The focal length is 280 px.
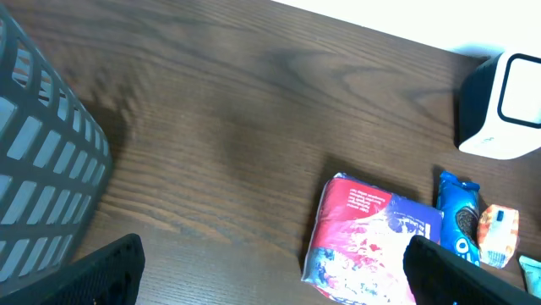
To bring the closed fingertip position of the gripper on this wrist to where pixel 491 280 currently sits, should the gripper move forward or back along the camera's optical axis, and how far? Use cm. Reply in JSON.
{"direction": "back", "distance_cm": 3.1}

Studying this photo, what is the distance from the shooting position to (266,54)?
1.279 feet

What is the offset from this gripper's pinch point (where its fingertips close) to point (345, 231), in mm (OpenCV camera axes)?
(73, 44, 178)

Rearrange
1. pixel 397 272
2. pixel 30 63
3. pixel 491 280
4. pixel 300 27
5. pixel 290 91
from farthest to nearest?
1. pixel 300 27
2. pixel 290 91
3. pixel 397 272
4. pixel 30 63
5. pixel 491 280

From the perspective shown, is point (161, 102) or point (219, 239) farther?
point (161, 102)

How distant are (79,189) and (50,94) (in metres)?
0.11

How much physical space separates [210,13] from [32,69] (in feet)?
0.89

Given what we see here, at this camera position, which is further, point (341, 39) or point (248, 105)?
point (341, 39)

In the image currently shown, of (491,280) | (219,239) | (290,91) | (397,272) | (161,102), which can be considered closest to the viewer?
(491,280)

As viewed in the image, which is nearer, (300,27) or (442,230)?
(442,230)

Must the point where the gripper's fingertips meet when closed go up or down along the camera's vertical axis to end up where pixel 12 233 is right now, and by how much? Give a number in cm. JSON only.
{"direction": "down", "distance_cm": 2.6}

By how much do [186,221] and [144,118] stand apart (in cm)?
13.8

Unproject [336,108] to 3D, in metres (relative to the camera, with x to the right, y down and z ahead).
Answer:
(0.087, -0.062, 0.381)

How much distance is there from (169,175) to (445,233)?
13.15 inches

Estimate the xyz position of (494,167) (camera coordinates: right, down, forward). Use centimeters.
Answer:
(31.8, 2.0, 38.9)

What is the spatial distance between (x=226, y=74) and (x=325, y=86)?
140 mm

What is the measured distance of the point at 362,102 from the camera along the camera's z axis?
39.0 centimetres

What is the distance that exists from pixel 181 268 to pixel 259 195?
11.8cm

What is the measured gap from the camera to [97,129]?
276 millimetres

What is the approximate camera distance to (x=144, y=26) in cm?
37.6

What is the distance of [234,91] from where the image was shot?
1.205 ft

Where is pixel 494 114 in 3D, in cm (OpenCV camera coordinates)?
(27.0, -4.7, 33.2)

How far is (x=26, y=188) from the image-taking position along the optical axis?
0.670 feet

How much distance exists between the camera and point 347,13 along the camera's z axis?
0.41 metres

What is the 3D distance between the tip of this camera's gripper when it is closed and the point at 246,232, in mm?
232

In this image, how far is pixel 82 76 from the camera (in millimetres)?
344

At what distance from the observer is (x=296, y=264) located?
0.32m
